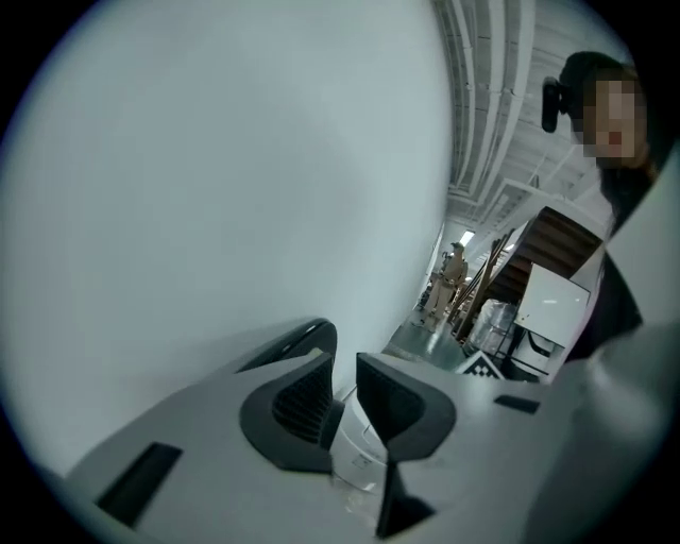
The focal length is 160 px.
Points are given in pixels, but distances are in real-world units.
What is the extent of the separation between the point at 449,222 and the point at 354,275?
3.928m

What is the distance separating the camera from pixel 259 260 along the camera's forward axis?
0.603 feet

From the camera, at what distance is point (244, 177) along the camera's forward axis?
13.1cm

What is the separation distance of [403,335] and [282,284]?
261.6 cm

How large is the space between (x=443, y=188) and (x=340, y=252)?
184.5 cm

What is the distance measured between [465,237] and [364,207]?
4.331m

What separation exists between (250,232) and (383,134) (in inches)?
13.68

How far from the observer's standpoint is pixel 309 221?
0.228m

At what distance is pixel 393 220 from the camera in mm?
514

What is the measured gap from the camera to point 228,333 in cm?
17.6

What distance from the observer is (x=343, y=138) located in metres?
0.209

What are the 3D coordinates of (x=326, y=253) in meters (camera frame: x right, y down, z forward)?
(-0.029, -0.037, 0.289)

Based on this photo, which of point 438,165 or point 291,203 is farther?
point 438,165

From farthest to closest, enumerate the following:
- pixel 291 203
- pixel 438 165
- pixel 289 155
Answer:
1. pixel 438 165
2. pixel 291 203
3. pixel 289 155

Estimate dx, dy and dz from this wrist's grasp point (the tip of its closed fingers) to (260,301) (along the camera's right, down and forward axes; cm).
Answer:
(-12.0, -1.5, 9.6)

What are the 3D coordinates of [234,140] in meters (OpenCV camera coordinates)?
(-0.099, -0.123, 0.105)

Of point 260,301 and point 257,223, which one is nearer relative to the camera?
point 257,223

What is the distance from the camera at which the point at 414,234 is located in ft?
2.986

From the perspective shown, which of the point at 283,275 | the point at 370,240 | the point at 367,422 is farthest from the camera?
the point at 367,422

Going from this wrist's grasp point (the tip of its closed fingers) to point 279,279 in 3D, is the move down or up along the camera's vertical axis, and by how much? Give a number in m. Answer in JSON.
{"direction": "up", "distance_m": 0.044}

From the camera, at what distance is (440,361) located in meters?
1.840

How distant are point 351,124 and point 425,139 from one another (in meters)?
0.573

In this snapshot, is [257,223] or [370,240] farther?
[370,240]

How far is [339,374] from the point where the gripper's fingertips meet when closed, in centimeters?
72.5

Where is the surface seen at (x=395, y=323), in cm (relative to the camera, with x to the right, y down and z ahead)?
(63.8, 59.8, 182.6)

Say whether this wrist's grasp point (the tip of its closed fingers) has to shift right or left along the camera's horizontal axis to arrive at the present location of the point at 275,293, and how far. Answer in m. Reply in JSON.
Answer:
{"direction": "left", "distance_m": 0.106}

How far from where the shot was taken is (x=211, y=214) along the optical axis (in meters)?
0.120
